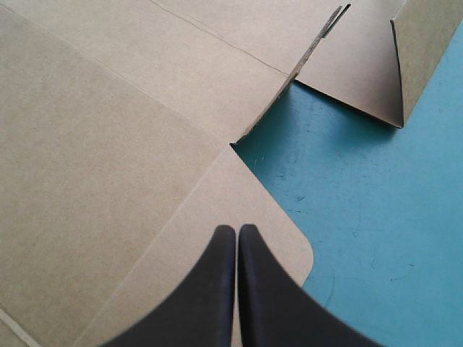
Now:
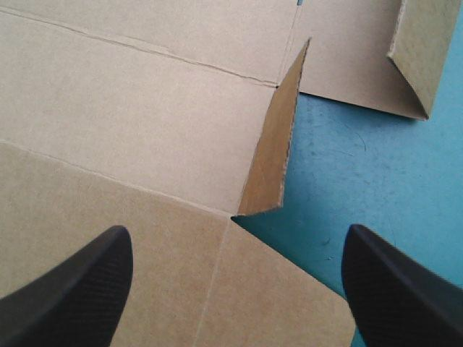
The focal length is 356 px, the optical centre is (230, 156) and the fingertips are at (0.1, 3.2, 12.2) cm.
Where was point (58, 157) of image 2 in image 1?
[102, 62]
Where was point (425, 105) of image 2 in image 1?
[405, 105]
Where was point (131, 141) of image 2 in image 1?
[167, 73]
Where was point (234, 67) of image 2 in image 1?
[264, 58]
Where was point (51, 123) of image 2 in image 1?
[107, 42]
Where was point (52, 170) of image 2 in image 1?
[92, 69]
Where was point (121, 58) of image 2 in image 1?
[181, 27]
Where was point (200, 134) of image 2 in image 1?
[224, 86]
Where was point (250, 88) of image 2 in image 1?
[272, 74]
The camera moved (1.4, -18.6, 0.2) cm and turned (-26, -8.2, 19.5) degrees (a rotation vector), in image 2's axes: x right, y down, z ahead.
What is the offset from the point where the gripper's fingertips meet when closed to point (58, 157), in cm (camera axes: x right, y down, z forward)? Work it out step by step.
Same point in image 1: (102, 62)
Lens distortion: small
Corrected for the turn = (102, 62) rotated by (26, 8.2, -19.5) degrees = (77, -81)
Parallax in y = -81 - 157 = -238 px
Pixels from centre = -81 - 156 = -237 px
Depth = (focal length * move down - pixels from centre * move ahead) / parallax = (356 * (-18.6) - (-237) * 0.2) / (-238) = (-6621.6 - (-47.4)) / (-238) = -6574.2 / (-238) = 27.6 cm
Right of the camera = (x - centre x) * depth / focal length = (58 - 230) * 27.6 / 356 = -13.3 cm
Down from the camera = (y - centre y) * depth / focal length = (157 - 156) * 27.6 / 356 = 0.1 cm
Offset = (right, down, depth) - fingertips = (-13.3, 0.1, 27.6) - (0.1, 3.2, 12.2) = (-13.4, -3.1, 15.4) cm
Would the fingertips close on that exact spot? no
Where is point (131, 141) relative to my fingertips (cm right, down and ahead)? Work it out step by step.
Same point in image 1: (167, 73)
Lens distortion: small
Corrected for the turn = (167, 73) rotated by (26, 8.2, -19.5) degrees = (150, -99)
Parallax in y = -99 - 141 = -240 px
Pixels from centre = -99 - 156 = -255 px
Depth = (focal length * move down - pixels from centre * move ahead) / parallax = (356 * (-18.6) - (-255) * 0.2) / (-240) = (-6621.6 - (-51)) / (-240) = -6570.6 / (-240) = 27.4 cm
Right of the camera = (x - centre x) * depth / focal length = (131 - 230) * 27.4 / 356 = -7.6 cm
Down from the camera = (y - centre y) * depth / focal length = (141 - 156) * 27.4 / 356 = -1.2 cm
Offset = (right, down, depth) - fingertips = (-7.6, -1.2, 27.4) - (0.1, 3.2, 12.2) = (-7.7, -4.4, 15.2) cm
Would the fingertips close on that exact spot? no
